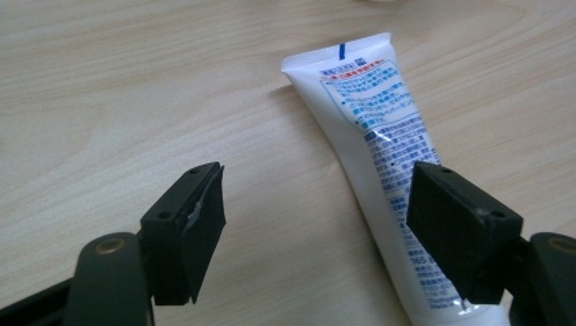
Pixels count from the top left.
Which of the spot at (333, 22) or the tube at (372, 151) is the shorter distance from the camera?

tube at (372, 151)

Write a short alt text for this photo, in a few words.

Robot gripper reaching for a white tube

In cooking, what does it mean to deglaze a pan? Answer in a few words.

Loosening browned bits with liquid

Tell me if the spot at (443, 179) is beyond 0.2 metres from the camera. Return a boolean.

False

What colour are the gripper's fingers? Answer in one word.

Black

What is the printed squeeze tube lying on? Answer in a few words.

A light wood-grain surface

